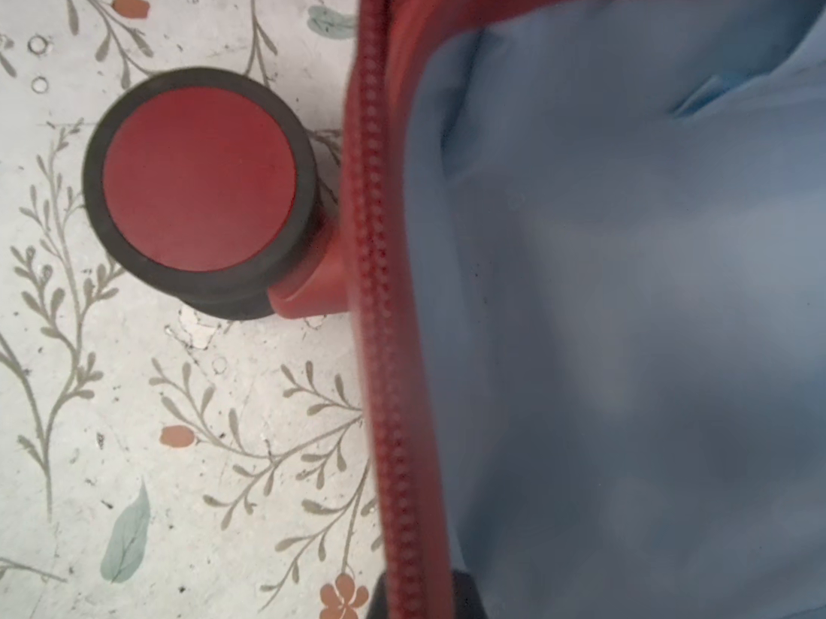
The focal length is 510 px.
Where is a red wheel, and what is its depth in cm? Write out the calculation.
Location: (201, 181)
Edges: (96, 127), (313, 242)
Span in the image = √((313 - 96)² + (242 - 127)²) = 246 px
Real span ≈ 5.6 cm
Distance from the camera = focal length · real span / span in the image = 510 · 5.6 / 246 = 11.6 cm
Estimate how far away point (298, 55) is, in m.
0.181
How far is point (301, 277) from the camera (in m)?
0.130
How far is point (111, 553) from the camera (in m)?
0.167
